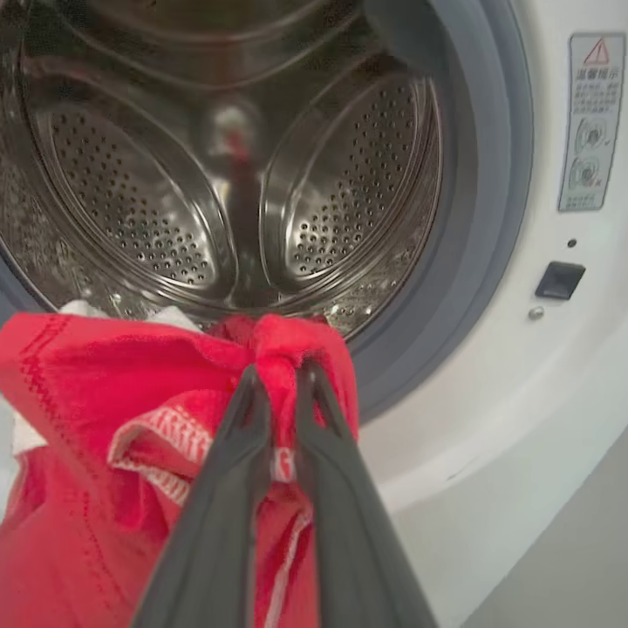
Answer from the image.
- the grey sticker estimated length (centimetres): 8.2
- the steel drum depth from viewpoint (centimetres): 54.5
